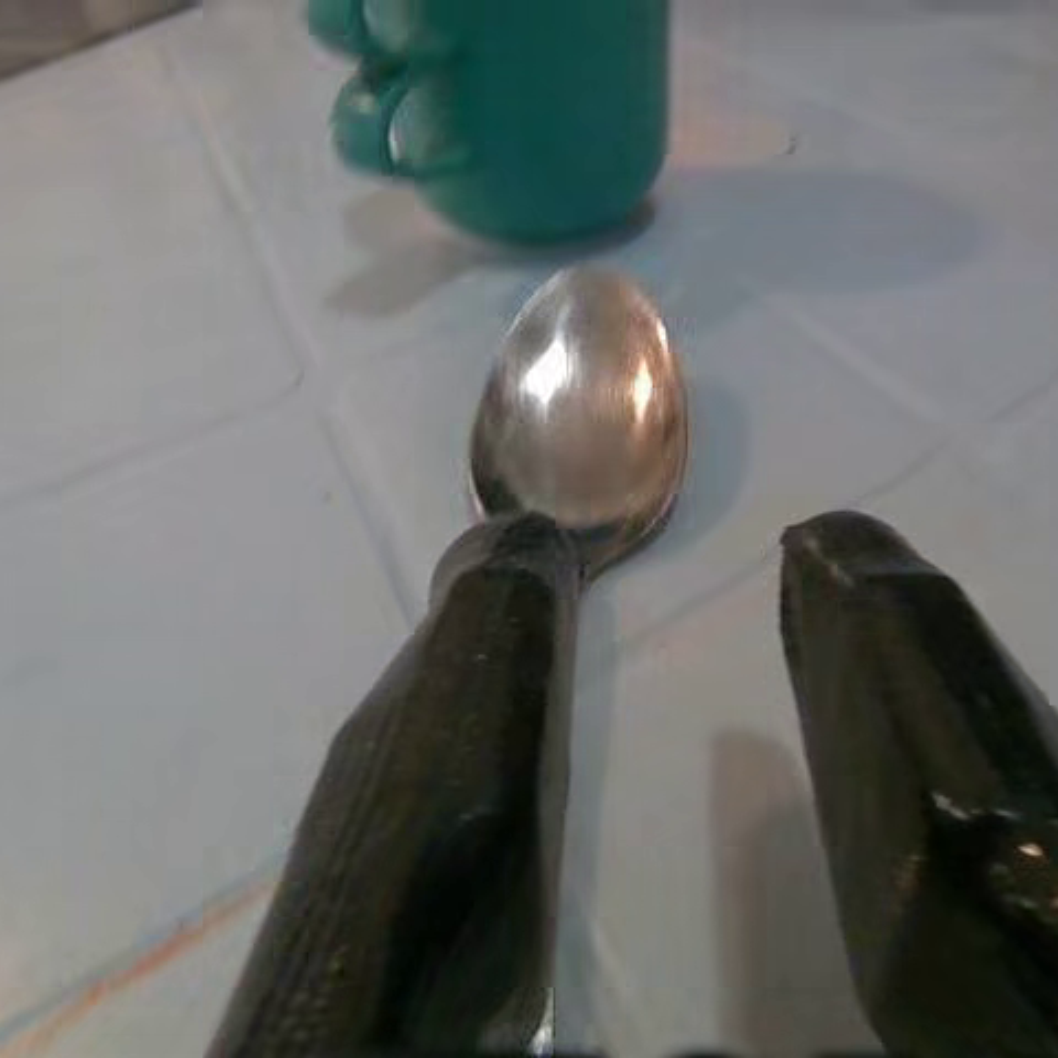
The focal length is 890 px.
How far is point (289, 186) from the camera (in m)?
0.281
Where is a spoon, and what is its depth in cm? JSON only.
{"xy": [461, 699], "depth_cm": 6.5}
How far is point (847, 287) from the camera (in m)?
0.217
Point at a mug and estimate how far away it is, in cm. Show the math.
Position in the image: (521, 109)
Edge pixels: (331, 120), (666, 120)
Size in pixels = 666 - 331 = 335 px
True size ≈ 8.0 cm
Distance = focal length · true size / size in pixels = 890 · 8.0 / 335 = 21.3 cm
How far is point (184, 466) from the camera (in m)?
0.181
